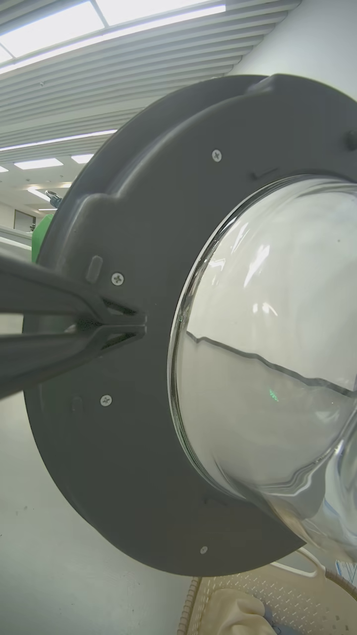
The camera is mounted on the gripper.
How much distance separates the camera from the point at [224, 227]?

It's roughly 13.8 cm from the lens.

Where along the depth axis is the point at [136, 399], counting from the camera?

Close to 13.4 cm.

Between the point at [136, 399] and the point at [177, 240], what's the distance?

Best guess: 9.2 cm.

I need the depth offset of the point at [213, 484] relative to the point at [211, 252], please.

About 2.2 cm.

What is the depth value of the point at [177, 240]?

It's roughly 13.8 cm from the lens.

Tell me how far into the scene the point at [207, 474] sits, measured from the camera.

Estimated at 15.8 cm.

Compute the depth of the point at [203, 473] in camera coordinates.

About 15.7 cm from the camera.

